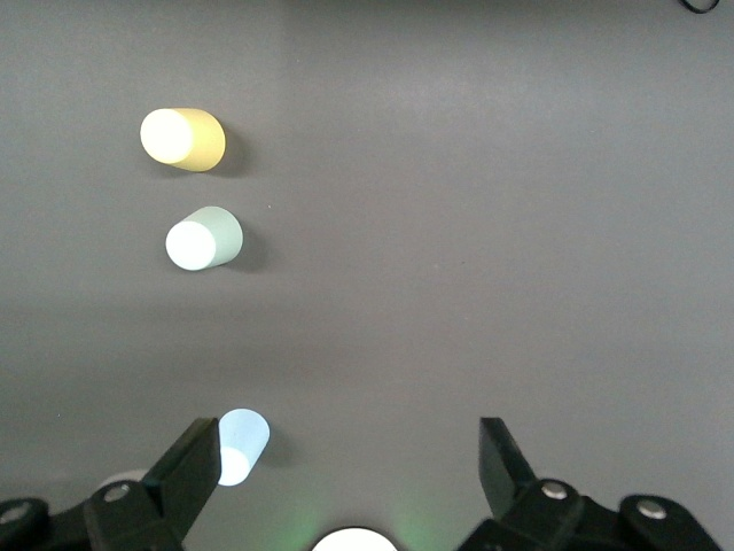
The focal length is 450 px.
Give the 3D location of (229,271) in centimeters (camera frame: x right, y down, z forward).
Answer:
(-18.9, -0.8, 59.7)

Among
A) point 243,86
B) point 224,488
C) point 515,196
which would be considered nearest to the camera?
point 243,86

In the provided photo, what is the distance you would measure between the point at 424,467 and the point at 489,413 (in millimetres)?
130

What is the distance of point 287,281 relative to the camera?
60.2 centimetres

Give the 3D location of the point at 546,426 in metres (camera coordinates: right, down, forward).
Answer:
(0.265, 0.224, 0.663)

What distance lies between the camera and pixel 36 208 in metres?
0.571

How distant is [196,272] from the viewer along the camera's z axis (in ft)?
1.958

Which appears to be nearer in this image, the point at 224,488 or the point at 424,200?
the point at 424,200

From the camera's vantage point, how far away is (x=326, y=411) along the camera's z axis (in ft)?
2.131

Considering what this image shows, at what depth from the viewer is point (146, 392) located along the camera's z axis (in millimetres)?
637

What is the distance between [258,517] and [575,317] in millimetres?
568

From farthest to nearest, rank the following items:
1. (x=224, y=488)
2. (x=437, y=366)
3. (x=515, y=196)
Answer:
(x=224, y=488)
(x=437, y=366)
(x=515, y=196)

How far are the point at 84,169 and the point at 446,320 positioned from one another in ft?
1.689

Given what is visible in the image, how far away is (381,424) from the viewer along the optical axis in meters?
0.657

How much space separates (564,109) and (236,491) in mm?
716

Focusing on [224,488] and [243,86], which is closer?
[243,86]

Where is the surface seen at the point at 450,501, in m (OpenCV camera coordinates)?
(0.125, 0.350, 0.691)

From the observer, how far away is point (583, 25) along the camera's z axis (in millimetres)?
531

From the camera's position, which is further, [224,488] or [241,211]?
[224,488]

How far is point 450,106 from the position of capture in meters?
0.551

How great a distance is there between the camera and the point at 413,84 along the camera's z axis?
544mm

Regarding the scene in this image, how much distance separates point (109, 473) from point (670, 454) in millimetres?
861

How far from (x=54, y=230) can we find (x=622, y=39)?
0.759 metres
